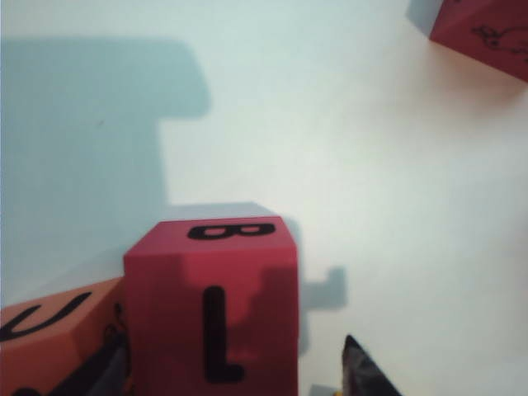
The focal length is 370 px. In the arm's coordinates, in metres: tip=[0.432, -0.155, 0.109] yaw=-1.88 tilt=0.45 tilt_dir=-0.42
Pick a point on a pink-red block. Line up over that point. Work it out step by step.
Pink-red block: at (213, 308)
Spot straight below the gripper: (236, 323)
Gap right in the picture ≈ -0.007 m
Gap up in the picture ≈ 0.004 m
Picture right, in the arm's axes = (cos(yaw), sin(yaw)) = (cos(-1.88), sin(-1.88)) = (-0.304, -0.953)
Picture up, in the arm's axes = (-sin(yaw), cos(yaw)) = (0.953, -0.304)
Move = gap right · picture right + gap up · picture up = -0.007 · (-0.304, -0.953) + 0.004 · (0.953, -0.304) = (0.006, 0.005) m
Target = tip + move = (0.432, -0.155) + (0.006, 0.005) = (0.438, -0.150) m
Length of the move = √(0.006² + 0.005²) = 0.008 m
Lined up before moving (within 0.02 m)? 0.008 < 0.02, so yes
